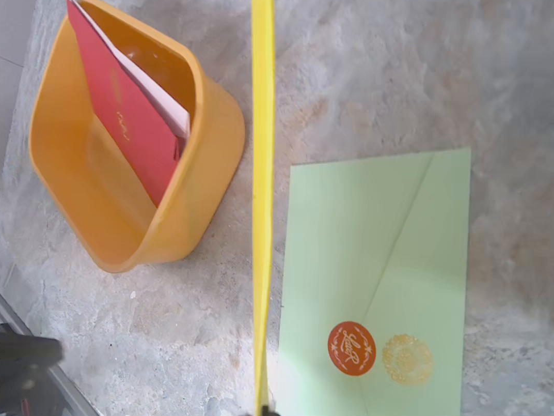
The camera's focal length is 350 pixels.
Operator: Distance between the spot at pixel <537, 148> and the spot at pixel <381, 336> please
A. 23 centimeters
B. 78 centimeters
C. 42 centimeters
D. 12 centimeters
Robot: D
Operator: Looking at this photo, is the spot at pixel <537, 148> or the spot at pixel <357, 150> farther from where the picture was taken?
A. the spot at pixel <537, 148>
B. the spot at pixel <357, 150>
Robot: B
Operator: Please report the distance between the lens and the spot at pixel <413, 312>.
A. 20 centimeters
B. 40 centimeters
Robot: A
